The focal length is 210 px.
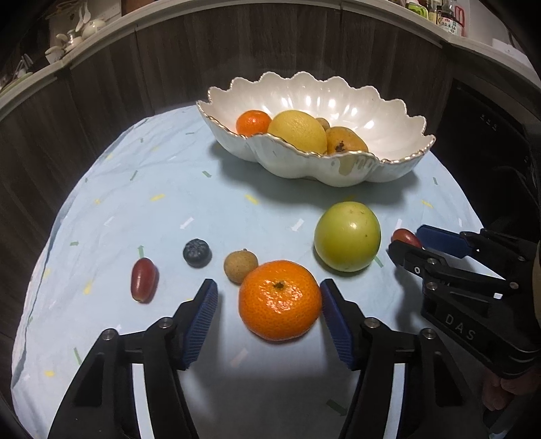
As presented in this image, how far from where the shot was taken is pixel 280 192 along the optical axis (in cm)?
19.6

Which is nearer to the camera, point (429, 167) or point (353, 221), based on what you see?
point (353, 221)

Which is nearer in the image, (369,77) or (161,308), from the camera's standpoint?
(161,308)

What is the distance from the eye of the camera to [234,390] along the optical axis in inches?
3.69

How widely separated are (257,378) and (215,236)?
111mm

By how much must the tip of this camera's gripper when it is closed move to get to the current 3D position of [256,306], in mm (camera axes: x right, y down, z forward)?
(-6, 4, -31)

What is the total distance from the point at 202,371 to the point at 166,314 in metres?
0.047

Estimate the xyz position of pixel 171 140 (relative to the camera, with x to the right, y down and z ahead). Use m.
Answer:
(-0.145, -0.134, 0.268)

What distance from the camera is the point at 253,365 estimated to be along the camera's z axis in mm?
105

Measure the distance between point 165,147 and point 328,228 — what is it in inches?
9.97

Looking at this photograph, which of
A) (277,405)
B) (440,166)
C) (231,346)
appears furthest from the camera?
(440,166)

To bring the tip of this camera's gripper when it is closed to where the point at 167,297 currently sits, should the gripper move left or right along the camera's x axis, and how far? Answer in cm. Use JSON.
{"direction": "left", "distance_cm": 7.1}

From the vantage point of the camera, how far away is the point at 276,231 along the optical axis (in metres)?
0.168

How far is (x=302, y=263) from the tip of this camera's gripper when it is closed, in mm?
33

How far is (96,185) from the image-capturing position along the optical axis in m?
0.208

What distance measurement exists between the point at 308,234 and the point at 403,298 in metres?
0.093

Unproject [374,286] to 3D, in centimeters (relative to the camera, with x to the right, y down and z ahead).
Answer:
(7.8, 4.2, 13.4)

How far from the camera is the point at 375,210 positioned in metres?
0.179

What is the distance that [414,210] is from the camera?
17.7 cm

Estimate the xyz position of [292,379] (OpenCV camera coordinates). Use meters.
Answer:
(0.015, 0.088, 0.099)

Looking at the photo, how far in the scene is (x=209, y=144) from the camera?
25.7 centimetres

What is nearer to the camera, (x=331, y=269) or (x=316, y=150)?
(x=331, y=269)

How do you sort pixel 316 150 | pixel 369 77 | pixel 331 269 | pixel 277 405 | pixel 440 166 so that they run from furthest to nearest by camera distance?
1. pixel 369 77
2. pixel 440 166
3. pixel 316 150
4. pixel 331 269
5. pixel 277 405

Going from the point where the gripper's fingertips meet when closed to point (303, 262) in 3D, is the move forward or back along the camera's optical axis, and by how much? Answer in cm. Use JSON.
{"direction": "forward", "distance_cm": 1.9}

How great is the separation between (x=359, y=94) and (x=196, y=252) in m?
0.345

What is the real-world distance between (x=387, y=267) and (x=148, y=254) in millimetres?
195

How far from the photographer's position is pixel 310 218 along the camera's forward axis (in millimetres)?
176
